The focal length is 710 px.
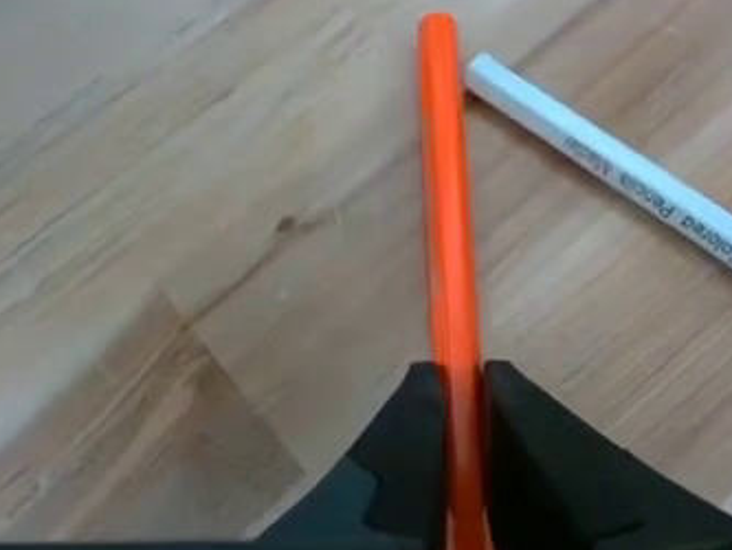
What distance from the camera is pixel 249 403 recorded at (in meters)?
0.113

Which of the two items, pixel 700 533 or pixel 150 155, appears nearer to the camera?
pixel 700 533

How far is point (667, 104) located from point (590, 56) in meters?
0.017

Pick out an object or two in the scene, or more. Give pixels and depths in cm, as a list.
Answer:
- orange-red pencil (445, 203): 11.6 cm

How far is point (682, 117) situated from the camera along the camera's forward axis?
0.402 feet

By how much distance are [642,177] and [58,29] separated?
0.377ft

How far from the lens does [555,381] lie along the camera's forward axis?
0.109 metres

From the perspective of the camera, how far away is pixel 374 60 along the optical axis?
133 mm

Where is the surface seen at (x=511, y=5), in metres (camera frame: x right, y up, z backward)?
(0.028, 0.051, -0.134)

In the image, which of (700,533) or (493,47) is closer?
(700,533)

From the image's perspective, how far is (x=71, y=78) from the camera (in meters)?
0.138

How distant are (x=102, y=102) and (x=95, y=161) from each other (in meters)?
0.013

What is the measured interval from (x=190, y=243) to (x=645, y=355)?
0.253 ft

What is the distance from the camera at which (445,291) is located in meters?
0.111

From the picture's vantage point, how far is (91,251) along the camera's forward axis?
4.92 inches

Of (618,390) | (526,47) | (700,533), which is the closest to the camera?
(700,533)

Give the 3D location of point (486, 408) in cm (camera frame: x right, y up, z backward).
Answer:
(1.6, -1.7, -9.2)

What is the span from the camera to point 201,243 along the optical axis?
0.124 metres
